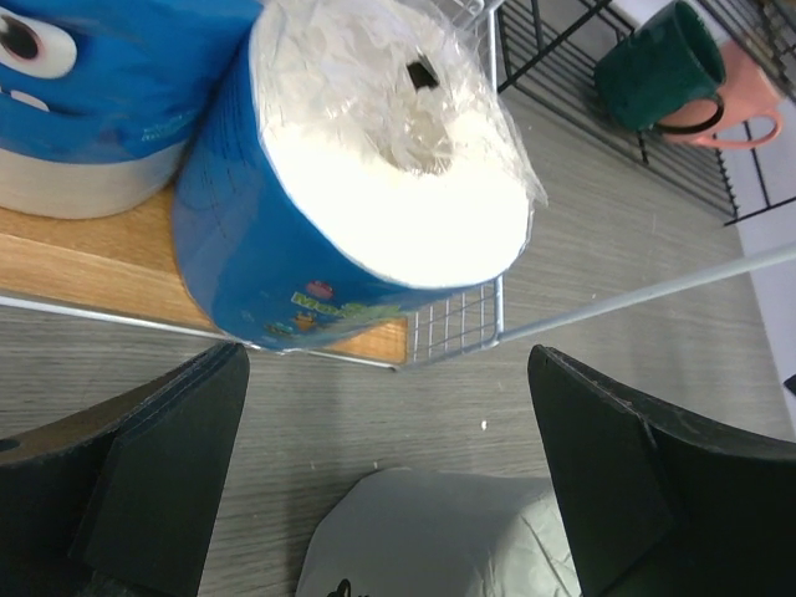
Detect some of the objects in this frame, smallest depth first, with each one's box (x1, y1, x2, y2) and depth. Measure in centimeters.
- blue paper towel roll: [0, 0, 261, 218], 12.5 cm
- blue paper towel roll: [173, 0, 541, 351], 13.7 cm
- white plastic-wrapped roll: [296, 469, 580, 597], 17.6 cm
- green mug: [593, 0, 726, 134], 41.7 cm
- black wire rack: [497, 0, 738, 219], 45.4 cm
- pink mug: [660, 41, 784, 149], 46.0 cm

